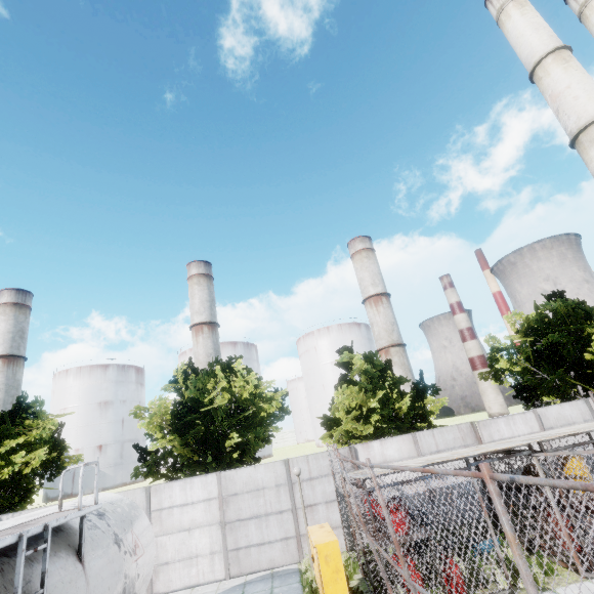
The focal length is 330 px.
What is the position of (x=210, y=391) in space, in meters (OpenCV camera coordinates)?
(-4.92, 5.39, 18.29)

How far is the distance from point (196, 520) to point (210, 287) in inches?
2277

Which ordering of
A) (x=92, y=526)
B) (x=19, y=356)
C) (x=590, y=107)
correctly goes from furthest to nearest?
(x=19, y=356) → (x=590, y=107) → (x=92, y=526)

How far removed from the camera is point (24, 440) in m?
15.7

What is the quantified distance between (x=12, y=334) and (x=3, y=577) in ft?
253

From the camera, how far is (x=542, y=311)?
21302mm

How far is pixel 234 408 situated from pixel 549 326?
19384 mm

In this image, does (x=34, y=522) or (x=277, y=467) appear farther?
(x=277, y=467)

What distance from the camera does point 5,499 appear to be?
46.4ft

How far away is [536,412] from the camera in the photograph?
49.7ft

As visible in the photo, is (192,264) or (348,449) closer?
(348,449)

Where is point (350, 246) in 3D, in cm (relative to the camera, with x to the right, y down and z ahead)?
(1183, -1113, 7341)

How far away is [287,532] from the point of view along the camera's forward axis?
1285 centimetres

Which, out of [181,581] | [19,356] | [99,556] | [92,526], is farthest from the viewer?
[19,356]

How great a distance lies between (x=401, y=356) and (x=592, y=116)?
156 feet

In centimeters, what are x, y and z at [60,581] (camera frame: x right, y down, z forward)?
(-379, 456, 503)

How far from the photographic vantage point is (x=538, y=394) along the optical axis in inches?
766

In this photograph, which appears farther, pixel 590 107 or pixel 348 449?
pixel 590 107

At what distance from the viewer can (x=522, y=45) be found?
23.8 meters

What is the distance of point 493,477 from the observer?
284 centimetres

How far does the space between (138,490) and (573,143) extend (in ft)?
101

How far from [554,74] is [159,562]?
113 ft

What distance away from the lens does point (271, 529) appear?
1284 centimetres
